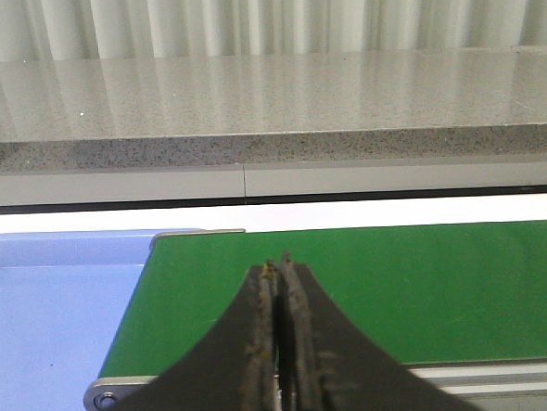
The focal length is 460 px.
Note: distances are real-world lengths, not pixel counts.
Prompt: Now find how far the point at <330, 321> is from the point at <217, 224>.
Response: 44 cm

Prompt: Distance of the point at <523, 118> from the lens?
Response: 53 cm

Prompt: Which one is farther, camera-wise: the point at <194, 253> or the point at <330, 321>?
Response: the point at <194, 253>

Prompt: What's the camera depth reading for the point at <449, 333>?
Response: 27 cm

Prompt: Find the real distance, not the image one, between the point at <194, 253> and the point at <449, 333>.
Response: 18 cm

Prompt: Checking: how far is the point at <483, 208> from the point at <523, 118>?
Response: 12 cm

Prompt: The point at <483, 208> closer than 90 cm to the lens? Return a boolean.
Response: true

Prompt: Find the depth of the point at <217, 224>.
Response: 51 cm

